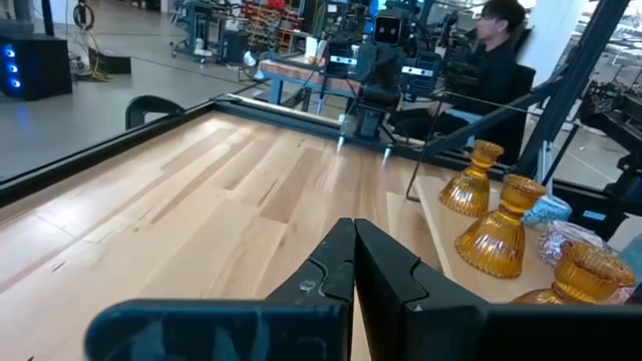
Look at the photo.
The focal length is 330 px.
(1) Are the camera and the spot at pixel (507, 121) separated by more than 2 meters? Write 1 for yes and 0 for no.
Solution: 0
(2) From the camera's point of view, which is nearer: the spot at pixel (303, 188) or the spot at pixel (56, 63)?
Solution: the spot at pixel (303, 188)
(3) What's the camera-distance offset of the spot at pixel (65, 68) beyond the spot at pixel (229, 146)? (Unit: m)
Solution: 2.331 meters
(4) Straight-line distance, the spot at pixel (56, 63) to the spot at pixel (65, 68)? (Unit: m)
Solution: 0.084 meters
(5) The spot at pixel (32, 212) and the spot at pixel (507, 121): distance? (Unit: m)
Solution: 0.881 meters
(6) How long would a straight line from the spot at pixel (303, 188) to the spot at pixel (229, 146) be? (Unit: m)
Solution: 0.175 meters
